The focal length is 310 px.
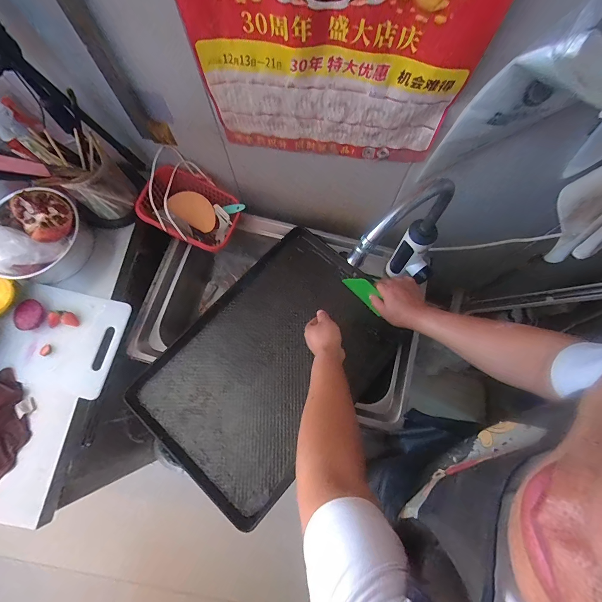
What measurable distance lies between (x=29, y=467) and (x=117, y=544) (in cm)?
87.5

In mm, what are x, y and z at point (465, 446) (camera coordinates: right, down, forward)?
(192, 171, 366)

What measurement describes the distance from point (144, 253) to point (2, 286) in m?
0.292

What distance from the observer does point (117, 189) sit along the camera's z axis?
71.0cm

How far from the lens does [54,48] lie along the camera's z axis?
51.3cm

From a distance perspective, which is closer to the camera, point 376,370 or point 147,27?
point 147,27

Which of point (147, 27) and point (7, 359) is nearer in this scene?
point (147, 27)

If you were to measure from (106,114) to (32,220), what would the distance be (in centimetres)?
26.9

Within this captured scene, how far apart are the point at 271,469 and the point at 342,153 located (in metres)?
0.680

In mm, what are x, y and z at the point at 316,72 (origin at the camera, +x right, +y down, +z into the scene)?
(24, -357, 487)

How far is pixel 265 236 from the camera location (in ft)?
2.921

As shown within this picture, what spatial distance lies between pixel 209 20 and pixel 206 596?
174.2cm

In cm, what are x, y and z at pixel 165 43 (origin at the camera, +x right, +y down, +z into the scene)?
(-21.0, -39.8, 48.2)

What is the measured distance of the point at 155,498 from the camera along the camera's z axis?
1265mm

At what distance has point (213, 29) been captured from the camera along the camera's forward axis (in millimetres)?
452

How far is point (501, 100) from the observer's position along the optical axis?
0.413 m

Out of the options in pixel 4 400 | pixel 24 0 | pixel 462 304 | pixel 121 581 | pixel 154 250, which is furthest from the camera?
pixel 121 581

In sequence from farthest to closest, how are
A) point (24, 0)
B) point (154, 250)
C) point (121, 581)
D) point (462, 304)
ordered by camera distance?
1. point (121, 581)
2. point (462, 304)
3. point (154, 250)
4. point (24, 0)

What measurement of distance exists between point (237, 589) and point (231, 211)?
1.417 meters

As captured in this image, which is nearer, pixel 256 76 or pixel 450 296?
pixel 256 76

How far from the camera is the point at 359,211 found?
808 millimetres

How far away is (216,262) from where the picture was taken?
0.968 m

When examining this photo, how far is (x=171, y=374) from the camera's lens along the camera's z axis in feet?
2.374
